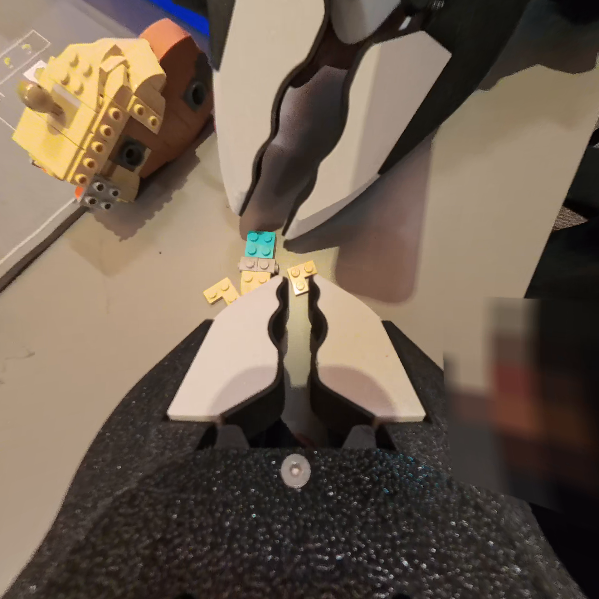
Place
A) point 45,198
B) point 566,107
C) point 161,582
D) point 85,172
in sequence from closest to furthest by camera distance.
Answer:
point 161,582
point 85,172
point 45,198
point 566,107

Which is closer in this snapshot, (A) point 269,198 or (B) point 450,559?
(B) point 450,559

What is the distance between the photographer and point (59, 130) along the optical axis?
10.9cm

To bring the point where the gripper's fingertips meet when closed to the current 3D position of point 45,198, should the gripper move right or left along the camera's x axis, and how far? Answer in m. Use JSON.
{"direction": "left", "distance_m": 0.151}

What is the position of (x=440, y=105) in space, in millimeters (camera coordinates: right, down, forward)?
(52, -71, 93)

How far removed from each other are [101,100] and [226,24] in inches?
2.52

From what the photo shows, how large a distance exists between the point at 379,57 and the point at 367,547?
0.13m

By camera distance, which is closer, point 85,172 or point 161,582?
point 161,582

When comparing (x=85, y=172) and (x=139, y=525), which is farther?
(x=85, y=172)

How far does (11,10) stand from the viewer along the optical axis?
7.04 inches

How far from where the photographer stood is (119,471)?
0.05m

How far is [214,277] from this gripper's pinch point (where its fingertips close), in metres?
0.05

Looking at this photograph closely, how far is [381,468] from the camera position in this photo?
0.05 metres

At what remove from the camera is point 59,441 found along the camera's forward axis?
13.0 centimetres

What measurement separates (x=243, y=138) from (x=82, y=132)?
0.07m

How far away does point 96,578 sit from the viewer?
0.122 ft

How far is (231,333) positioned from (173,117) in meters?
0.14

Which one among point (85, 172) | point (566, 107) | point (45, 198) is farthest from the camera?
point (566, 107)

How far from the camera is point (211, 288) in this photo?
0.470 feet

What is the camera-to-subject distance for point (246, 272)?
0.14 meters

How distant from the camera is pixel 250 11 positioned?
8.0 centimetres

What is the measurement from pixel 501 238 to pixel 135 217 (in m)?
0.22

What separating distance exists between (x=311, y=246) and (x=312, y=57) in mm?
83

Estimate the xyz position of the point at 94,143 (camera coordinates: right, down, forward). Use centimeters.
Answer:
(-8.9, -6.8, 10.9)

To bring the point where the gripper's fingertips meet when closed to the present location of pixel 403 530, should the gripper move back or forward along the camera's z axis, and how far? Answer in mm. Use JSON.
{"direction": "back", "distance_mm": 101}

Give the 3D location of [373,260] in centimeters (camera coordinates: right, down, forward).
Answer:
(4.4, -2.3, 15.0)

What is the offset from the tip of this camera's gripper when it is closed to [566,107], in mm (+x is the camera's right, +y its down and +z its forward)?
(182, -120, 28)
